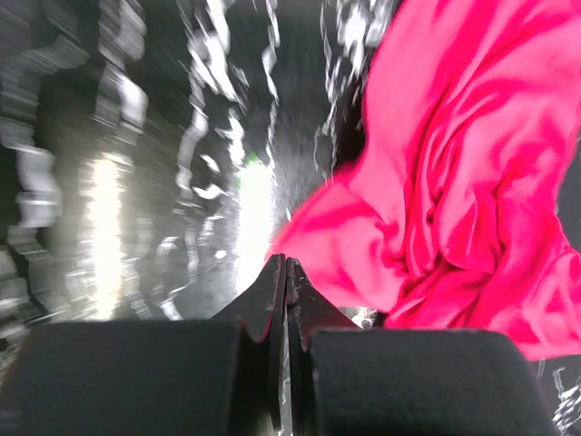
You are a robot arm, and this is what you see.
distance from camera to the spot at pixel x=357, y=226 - 27.8 centimeters
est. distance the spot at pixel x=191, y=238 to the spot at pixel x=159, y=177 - 4.9 centimeters
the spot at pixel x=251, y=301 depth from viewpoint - 9.5 centimeters
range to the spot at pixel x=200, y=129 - 24.2 centimeters
